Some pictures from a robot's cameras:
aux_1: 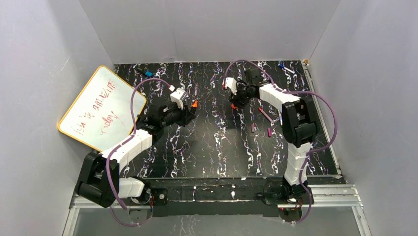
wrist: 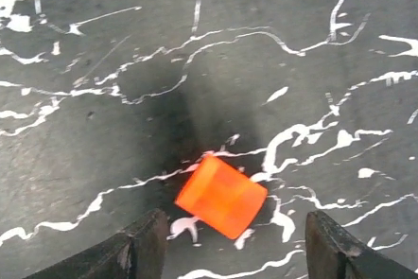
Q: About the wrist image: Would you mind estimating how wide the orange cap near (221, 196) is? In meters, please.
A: around 0.032 m
